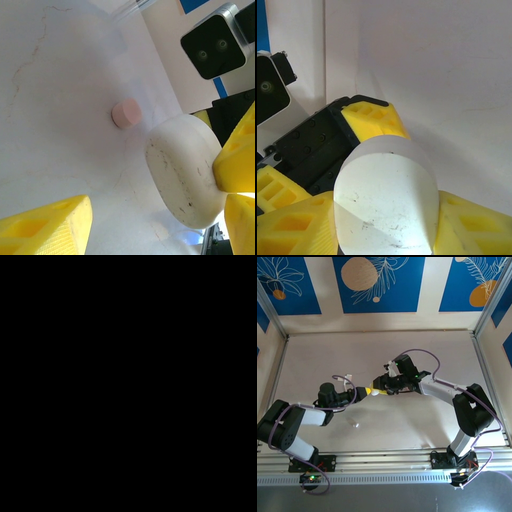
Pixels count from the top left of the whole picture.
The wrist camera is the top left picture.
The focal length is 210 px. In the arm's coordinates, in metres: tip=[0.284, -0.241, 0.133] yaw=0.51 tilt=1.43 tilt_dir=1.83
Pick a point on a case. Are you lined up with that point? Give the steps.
Case: at (183, 170)
Where the gripper would land if lowered vertically: (158, 204)
Gap right in the picture ~ -0.005 m (as if seen from straight overhead; perspective puts the point's pixel right of the landing spot)
Gap up in the picture ~ 0.009 m
Picture right, in the arm's axes = (cos(yaw), sin(yaw)) = (cos(0.51), sin(0.51)) = (0.873, 0.488)
Picture up, in the arm's axes = (-sin(yaw), cos(yaw)) = (-0.488, 0.873)
Move = gap right * picture right + gap up * picture up = -0.005 * (0.873, 0.488) + 0.009 * (-0.488, 0.873) = (-0.009, 0.005) m
New position = tip + move = (0.284, -0.241) + (-0.009, 0.005) = (0.275, -0.236) m
Distance to move = sqrt((-0.009)**2 + 0.005**2) = 0.010 m
Lined up (within 0.02 m)? 0.010 < 0.02, so yes
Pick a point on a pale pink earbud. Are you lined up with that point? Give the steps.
Pale pink earbud: at (126, 112)
Where the gripper would land if lowered vertically: (158, 204)
Gap right in the picture ~ 0.063 m (as if seen from straight overhead; perspective puts the point's pixel left of the landing spot)
Gap up in the picture ~ 0.195 m
Picture right, in the arm's axes = (cos(yaw), sin(yaw)) = (cos(0.51), sin(0.51)) = (0.873, 0.488)
Picture up, in the arm's axes = (-sin(yaw), cos(yaw)) = (-0.488, 0.873)
Move = gap right * picture right + gap up * picture up = 0.063 * (0.873, 0.488) + 0.195 * (-0.488, 0.873) = (-0.040, 0.201) m
New position = tip + move = (0.284, -0.241) + (-0.040, 0.201) = (0.244, -0.040) m
Distance to move = sqrt((-0.040)**2 + 0.201**2) = 0.205 m
Lined up (within 0.02 m)? 0.205 >= 0.02, so no
